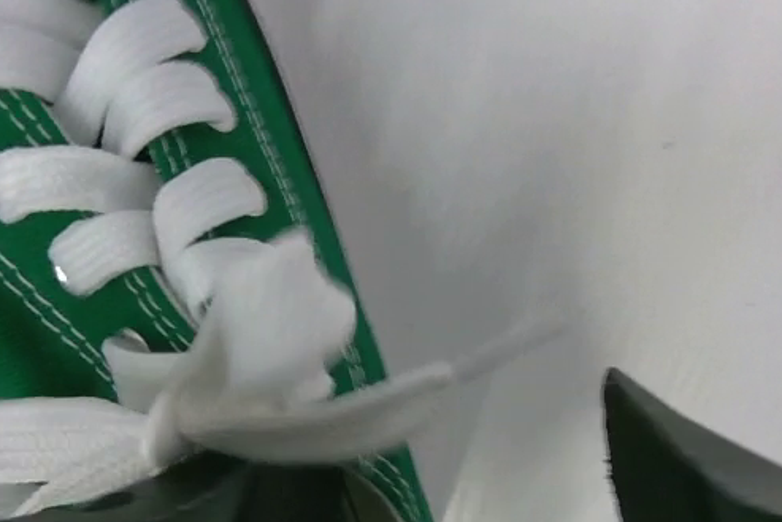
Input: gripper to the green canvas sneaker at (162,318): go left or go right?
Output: Left, no doubt.
